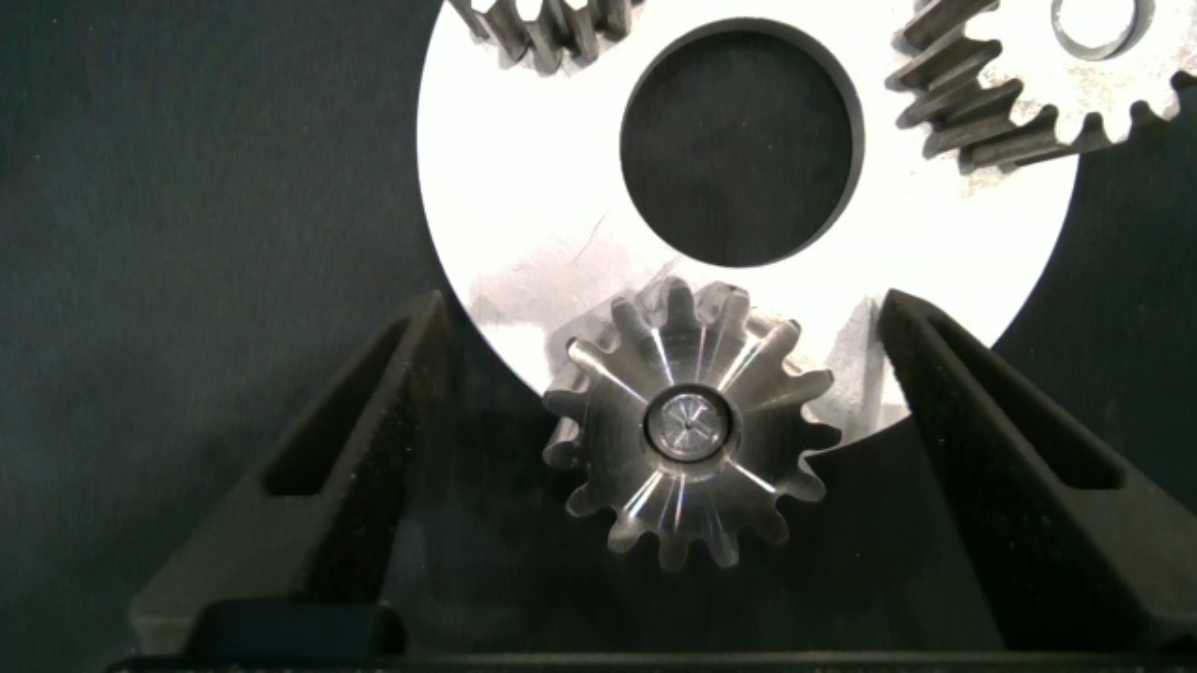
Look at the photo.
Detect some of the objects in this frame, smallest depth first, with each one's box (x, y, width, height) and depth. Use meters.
- silver metal gear: [894, 0, 303, 170], 0.095 m
- silver metal gear: [544, 279, 296, 291], 0.105 m
- round metal plate: [419, 0, 658, 441], 0.130 m

